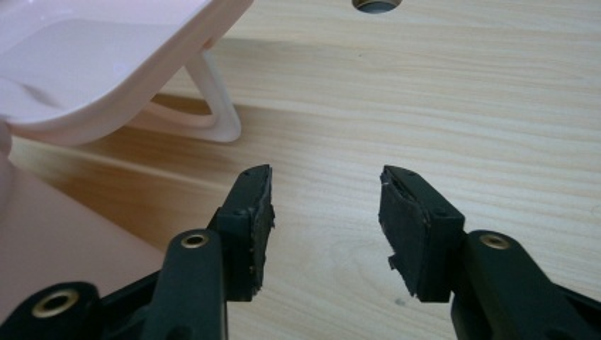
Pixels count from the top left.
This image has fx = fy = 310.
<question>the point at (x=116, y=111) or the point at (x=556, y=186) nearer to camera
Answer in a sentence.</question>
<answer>Looking at the point at (x=116, y=111) and the point at (x=556, y=186), what sits nearer the lens is the point at (x=116, y=111).</answer>
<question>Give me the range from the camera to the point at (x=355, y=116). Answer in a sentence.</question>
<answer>From the lens, the point at (x=355, y=116) is about 23.4cm away.</answer>
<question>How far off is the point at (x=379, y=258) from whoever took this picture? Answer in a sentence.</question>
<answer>The image puts the point at (x=379, y=258) at a depth of 17.8cm.</answer>
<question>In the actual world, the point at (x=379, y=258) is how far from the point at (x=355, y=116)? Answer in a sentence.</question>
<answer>The point at (x=379, y=258) and the point at (x=355, y=116) sit about 10.7cm from each other.</answer>
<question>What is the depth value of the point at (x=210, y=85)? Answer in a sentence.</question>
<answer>Along the camera's viewing axis, the point at (x=210, y=85) is 19.2cm out.</answer>
